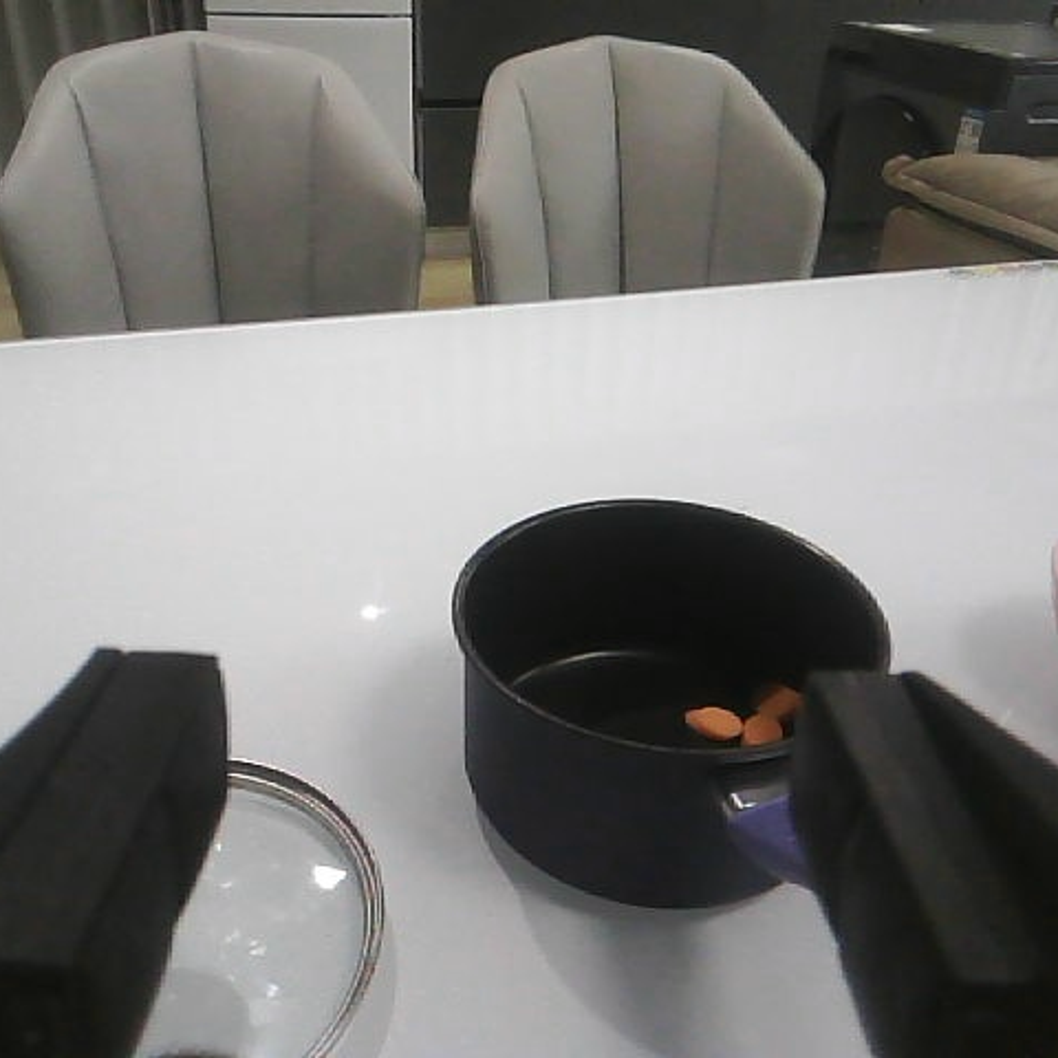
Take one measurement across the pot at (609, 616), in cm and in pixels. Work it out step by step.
True span ≈ 17.0 cm
Opposite edges: (566, 881), (717, 509)
Span in pixels = √((717 − 566)² + (881 − 509)²) = 401 px
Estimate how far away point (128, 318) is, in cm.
130.4
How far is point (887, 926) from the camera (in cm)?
8.5
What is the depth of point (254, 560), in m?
0.604
